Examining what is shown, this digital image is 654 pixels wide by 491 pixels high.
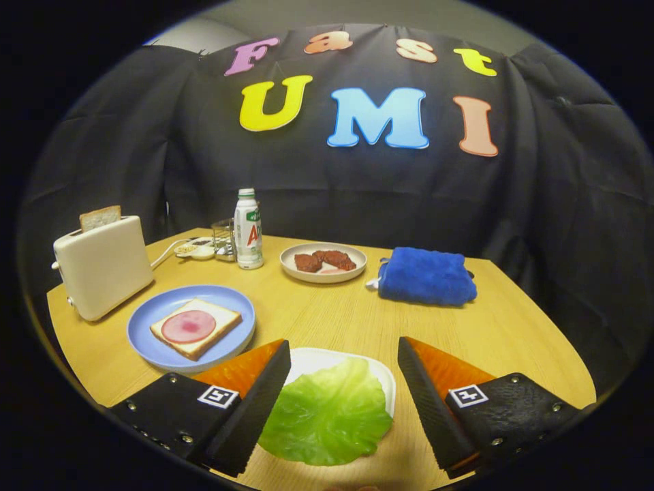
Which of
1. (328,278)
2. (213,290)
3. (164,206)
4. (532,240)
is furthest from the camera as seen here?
(164,206)

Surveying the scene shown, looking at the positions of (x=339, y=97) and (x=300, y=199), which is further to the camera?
(x=300, y=199)

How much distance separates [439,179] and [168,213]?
1.249 metres

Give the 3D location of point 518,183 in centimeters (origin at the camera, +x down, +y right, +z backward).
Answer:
(-25.5, 63.3, -51.5)

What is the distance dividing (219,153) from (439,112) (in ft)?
2.759

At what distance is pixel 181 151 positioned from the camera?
831mm

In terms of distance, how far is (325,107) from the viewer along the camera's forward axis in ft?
2.003

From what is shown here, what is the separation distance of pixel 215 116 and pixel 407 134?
2.587ft

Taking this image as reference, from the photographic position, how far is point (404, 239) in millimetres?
726

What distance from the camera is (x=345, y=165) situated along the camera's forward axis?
2.261 feet

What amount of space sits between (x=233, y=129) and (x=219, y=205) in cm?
38.7

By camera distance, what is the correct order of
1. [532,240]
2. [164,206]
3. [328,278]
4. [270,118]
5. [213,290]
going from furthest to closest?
[164,206], [270,118], [532,240], [328,278], [213,290]

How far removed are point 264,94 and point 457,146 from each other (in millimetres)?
722

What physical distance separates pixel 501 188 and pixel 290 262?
70.8cm

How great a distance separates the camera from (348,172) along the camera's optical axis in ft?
2.291

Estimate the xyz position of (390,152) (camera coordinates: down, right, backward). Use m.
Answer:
(-0.339, 0.193, -0.627)

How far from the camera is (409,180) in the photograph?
0.650 m

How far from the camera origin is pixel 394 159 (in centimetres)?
63.4

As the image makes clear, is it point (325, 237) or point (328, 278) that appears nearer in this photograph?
point (328, 278)

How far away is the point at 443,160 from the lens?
58.3 centimetres

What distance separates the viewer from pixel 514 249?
1.857 ft

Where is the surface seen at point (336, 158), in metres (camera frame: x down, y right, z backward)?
(-0.330, 0.025, -0.687)
